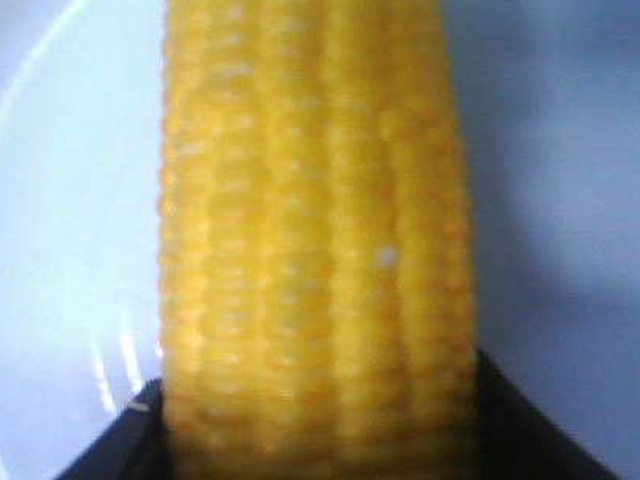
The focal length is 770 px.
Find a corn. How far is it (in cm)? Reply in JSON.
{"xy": [318, 275], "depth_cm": 9.3}
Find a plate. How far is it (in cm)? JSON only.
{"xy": [631, 10], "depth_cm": 13.2}
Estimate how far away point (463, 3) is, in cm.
13.7
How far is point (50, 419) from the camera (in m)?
0.15
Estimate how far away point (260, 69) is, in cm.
9.7
